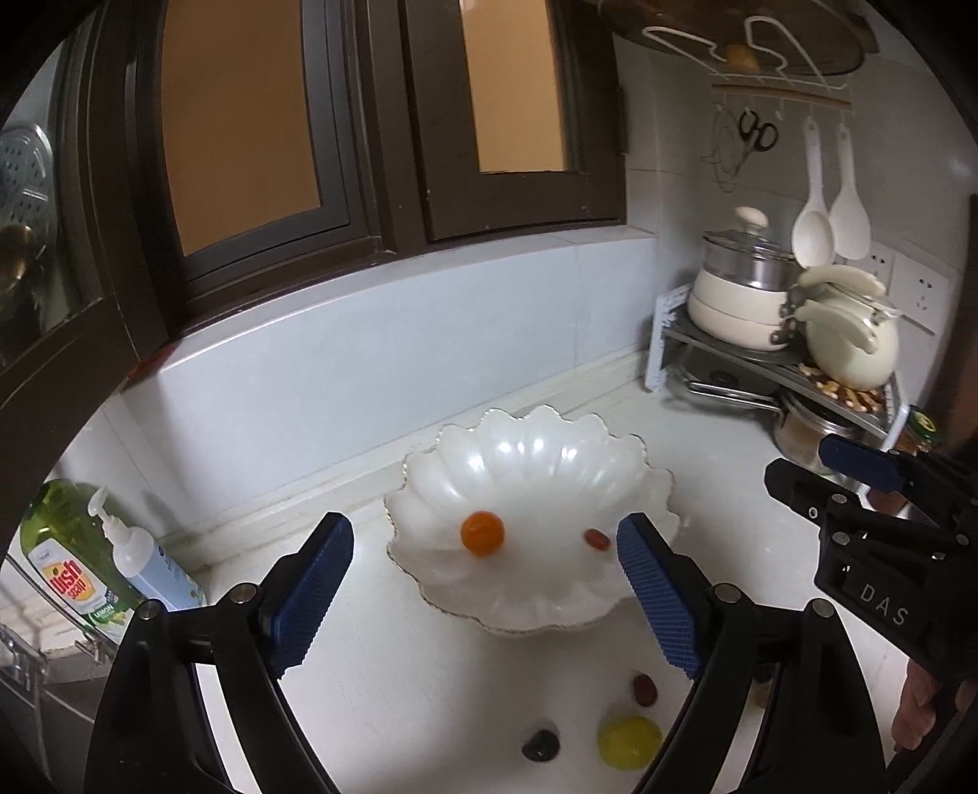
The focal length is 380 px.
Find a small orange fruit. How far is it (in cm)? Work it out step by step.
Position in the image: (483, 533)
Edges: (467, 548), (498, 517)
Apparent size = sqrt((498 - 467)^2 + (548 - 517)^2) = 44 px
Real size: about 4.4 cm
Distance = focal length * real size / apparent size = 380 * 4.4 / 44 = 38.0 cm
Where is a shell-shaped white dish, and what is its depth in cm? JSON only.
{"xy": [555, 478], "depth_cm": 43.9}
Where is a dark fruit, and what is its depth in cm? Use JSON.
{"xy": [643, 688], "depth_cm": 22.7}
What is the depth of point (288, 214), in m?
0.382
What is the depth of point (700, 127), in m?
0.389
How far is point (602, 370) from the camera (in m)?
0.570
